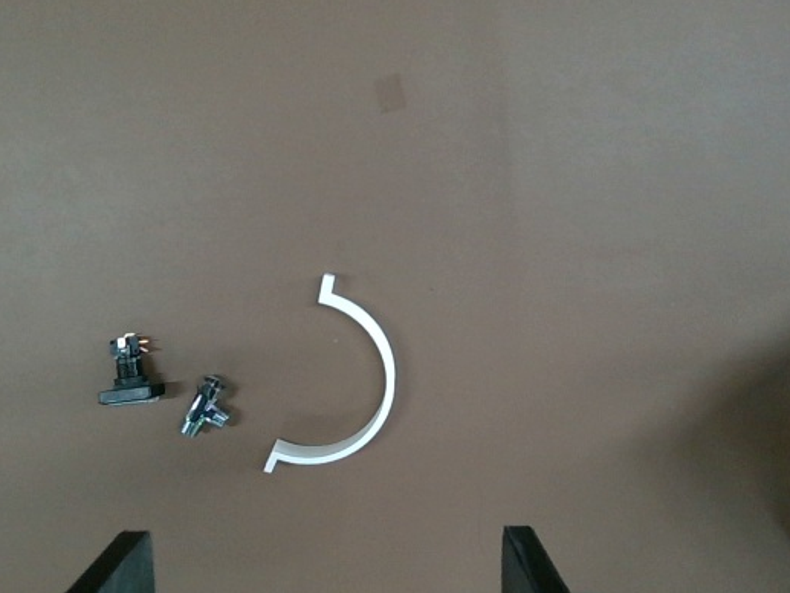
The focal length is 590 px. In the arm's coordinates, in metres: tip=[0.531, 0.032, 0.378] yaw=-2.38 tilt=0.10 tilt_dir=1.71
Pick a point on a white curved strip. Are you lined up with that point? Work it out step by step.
White curved strip: at (387, 382)
Where the gripper would land: (381, 316)
Error right in the image ≈ 0.006 m
Error up in the image ≈ -0.061 m
Image right, in the arm's axes = (cos(yaw), sin(yaw)) = (cos(-2.38), sin(-2.38)) = (-0.724, -0.690)
Image up, in the arm's axes = (-sin(yaw), cos(yaw)) = (0.690, -0.724)
Move = error right * image right + error up * image up = 0.006 * (-0.724, -0.690) + (-0.061) * (0.690, -0.724) = (-0.046, 0.040) m
Goal = tip + move = (0.531, 0.032) + (-0.046, 0.040) = (0.485, 0.072) m
Distance to move = sqrt((-0.046)^2 + 0.040^2) = 0.061 m
Lined up (within 0.02 m)? 0.061 >= 0.02, so no
